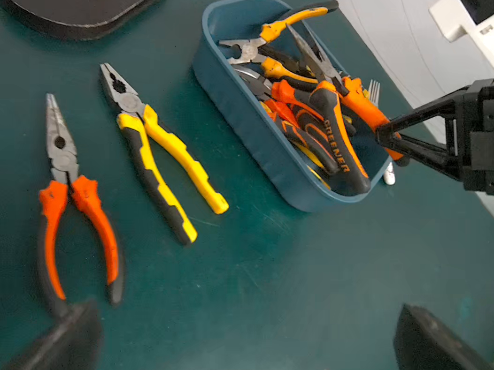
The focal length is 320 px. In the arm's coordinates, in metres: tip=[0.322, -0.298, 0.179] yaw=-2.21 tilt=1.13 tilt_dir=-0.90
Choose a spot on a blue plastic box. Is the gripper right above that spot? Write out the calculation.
Blue plastic box: at (243, 113)
Spot straight below the gripper: (134, 354)
Gap right in the image ≈ 0.060 m
Gap up in the image ≈ 0.193 m
Image right, in the arm's axes = (cos(yaw), sin(yaw)) = (cos(-2.21), sin(-2.21)) = (-0.597, -0.803)
Image up, in the arm's axes = (-sin(yaw), cos(yaw)) = (0.803, -0.597)
Move = gap right · image right + gap up · image up = 0.060 · (-0.597, -0.803) + 0.193 · (0.803, -0.597) = (0.119, -0.163) m
New position = tip + move = (0.322, -0.298) + (0.119, -0.163) = (0.441, -0.461) m
Length of the move = √(0.119² + (-0.163)²) = 0.202 m
Lined up (within 0.02 m)? 0.202 ≥ 0.02, so no
